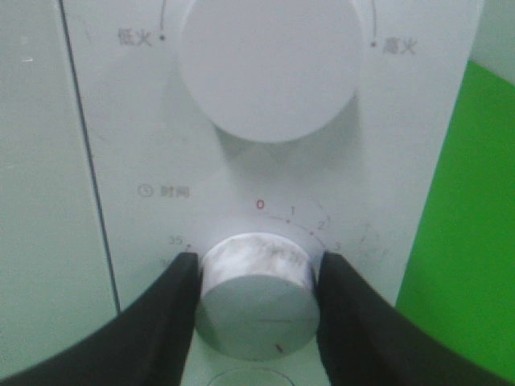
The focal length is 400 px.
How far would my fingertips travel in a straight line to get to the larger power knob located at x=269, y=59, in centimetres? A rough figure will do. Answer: 7 cm
